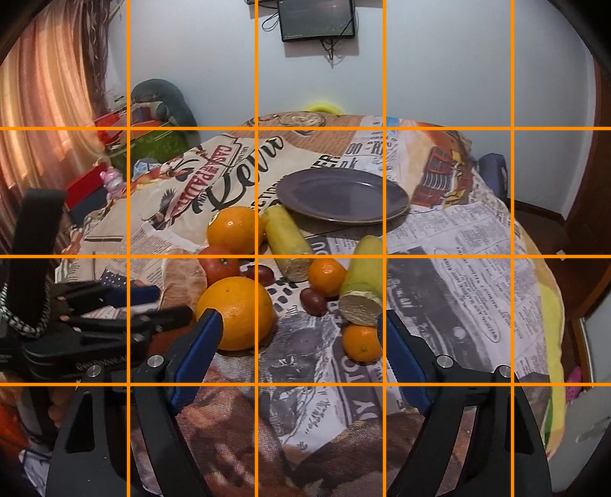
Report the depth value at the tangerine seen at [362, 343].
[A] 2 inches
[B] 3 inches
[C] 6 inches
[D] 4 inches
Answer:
[C] 6 inches
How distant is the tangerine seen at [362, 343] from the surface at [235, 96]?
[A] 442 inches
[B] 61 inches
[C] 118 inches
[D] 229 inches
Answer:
[B] 61 inches
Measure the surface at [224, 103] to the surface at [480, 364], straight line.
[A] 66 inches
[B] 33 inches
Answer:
[A] 66 inches
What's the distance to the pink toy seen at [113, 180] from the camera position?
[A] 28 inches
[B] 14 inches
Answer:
[A] 28 inches
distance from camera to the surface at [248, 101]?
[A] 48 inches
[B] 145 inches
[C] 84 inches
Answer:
[A] 48 inches
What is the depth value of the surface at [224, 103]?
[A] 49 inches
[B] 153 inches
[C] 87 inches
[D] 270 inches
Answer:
[A] 49 inches
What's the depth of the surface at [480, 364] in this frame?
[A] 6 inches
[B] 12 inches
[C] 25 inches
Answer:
[A] 6 inches
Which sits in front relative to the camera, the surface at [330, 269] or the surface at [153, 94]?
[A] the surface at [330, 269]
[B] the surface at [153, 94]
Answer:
[A] the surface at [330, 269]
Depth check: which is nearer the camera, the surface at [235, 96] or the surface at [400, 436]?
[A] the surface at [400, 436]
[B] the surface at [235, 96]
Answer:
[A] the surface at [400, 436]
